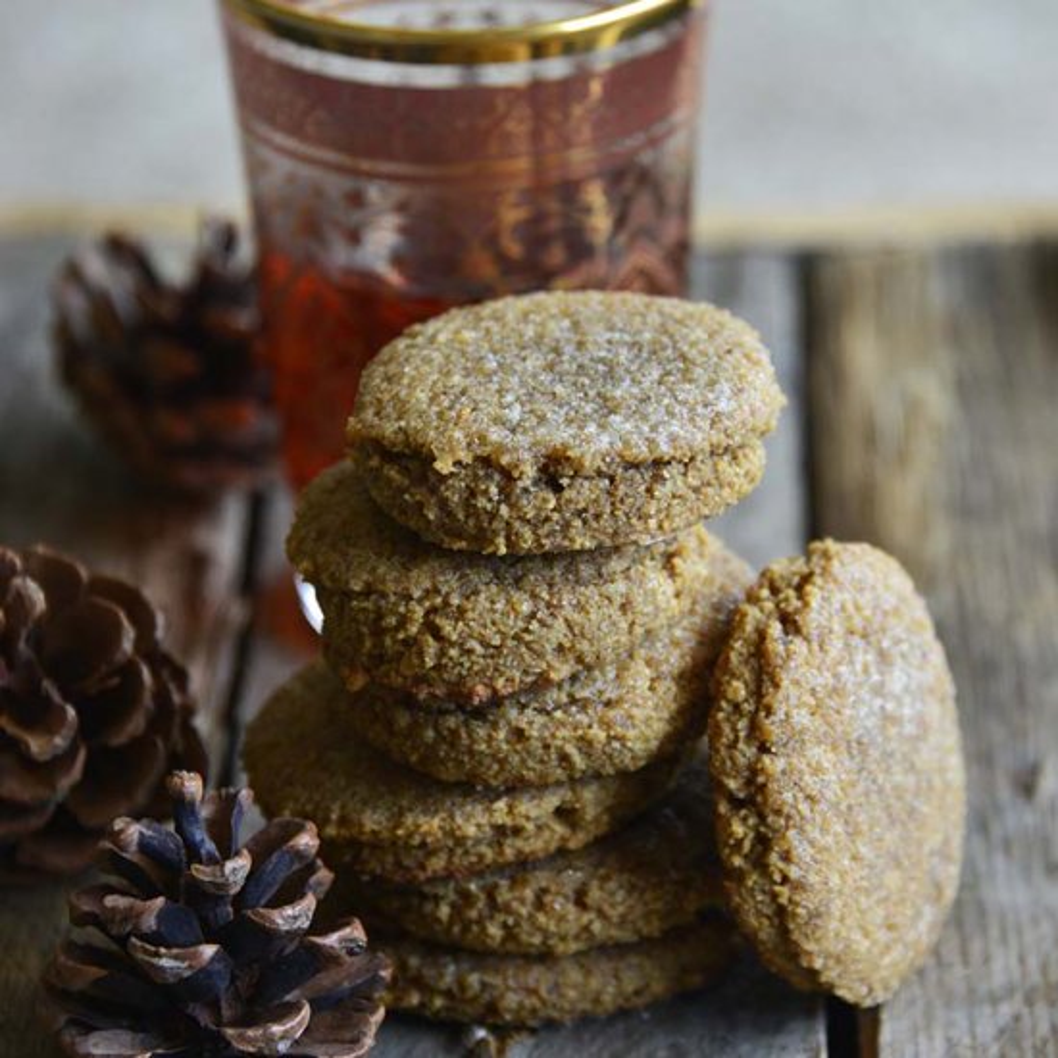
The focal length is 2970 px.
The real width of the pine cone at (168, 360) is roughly three centimetres.
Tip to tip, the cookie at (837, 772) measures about six centimetres.
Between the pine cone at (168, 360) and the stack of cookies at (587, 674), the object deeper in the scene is the pine cone.
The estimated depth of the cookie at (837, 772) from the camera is thirty-eight centimetres.
